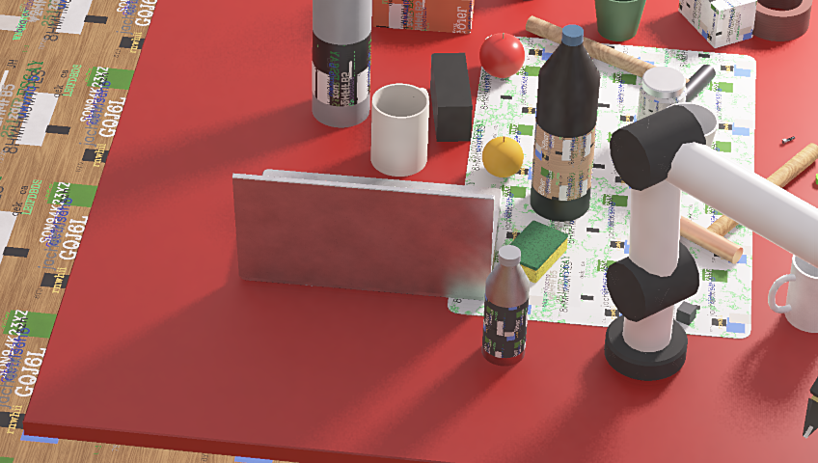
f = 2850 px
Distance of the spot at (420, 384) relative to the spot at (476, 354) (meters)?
0.10

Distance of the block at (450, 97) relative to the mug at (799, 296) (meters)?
0.64

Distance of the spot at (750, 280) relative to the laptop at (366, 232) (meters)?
0.57

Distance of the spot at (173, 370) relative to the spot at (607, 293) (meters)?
0.63

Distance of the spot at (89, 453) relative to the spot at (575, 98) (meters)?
1.46

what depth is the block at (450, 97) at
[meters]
4.27

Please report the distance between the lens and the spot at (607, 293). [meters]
4.03

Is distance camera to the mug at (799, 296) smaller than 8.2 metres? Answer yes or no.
yes

